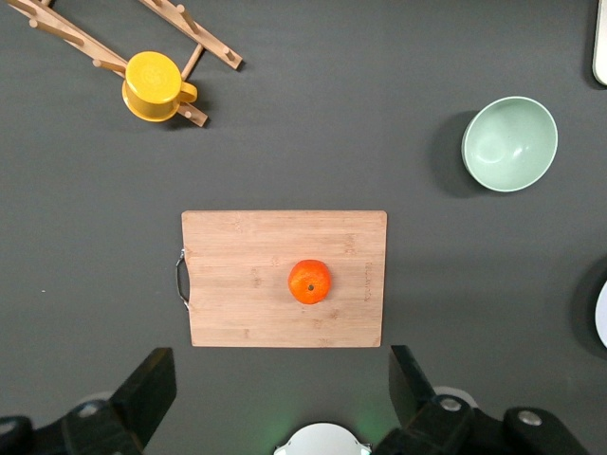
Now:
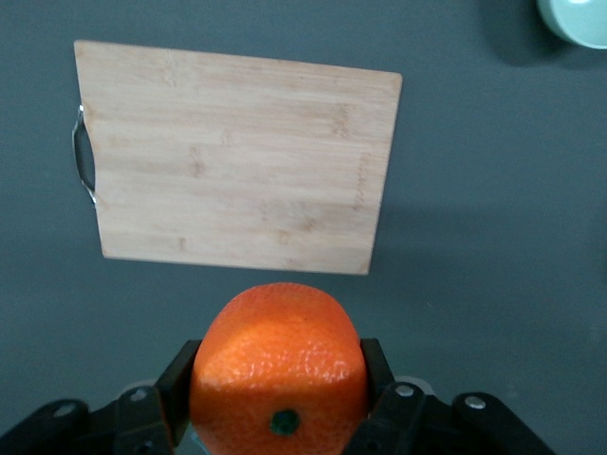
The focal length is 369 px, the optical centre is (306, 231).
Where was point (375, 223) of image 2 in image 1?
[381, 309]
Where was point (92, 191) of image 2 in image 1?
[187, 302]
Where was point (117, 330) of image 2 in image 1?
[199, 401]
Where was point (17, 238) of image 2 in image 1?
[135, 336]
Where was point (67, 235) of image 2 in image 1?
[168, 332]
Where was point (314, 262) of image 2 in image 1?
[340, 340]
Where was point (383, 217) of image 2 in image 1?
[387, 304]
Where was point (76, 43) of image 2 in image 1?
[183, 213]
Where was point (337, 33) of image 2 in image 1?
[341, 191]
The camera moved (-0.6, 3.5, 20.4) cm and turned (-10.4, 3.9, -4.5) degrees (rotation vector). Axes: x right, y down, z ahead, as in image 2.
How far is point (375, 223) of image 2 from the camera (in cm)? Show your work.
Match in image 1: (381, 309)
Lens distortion: small
With the camera's turn undone = (381, 309) rotated by (10.4, -3.9, 4.5) degrees = (350, 245)
Parallax in x = 350 - 375 = -25 px
Pixels from centre = 350 - 306 = 44 px
Depth = (focal length * move right - pixels from centre * move ahead) / parallax = (369 * (-0.6) - 44 * 20.4) / (-25) = (-221.4 - 897.6) / (-25) = -1119 / (-25) = 44.8 cm
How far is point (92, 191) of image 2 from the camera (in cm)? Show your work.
Match in image 1: (187, 302)
Lens distortion: small
With the camera's turn undone = (187, 302) rotated by (10.4, -3.9, 4.5) degrees = (158, 225)
Parallax in x = 158 - 92 = 66 px
Pixels from centre = 158 - 306 = -148 px
Depth = (focal length * move right - pixels from centre * move ahead) / parallax = (369 * (-0.6) - (-148) * 20.4) / 66 = (-221.4 - (-3019.2)) / 66 = 2797.8 / 66 = 42.4 cm
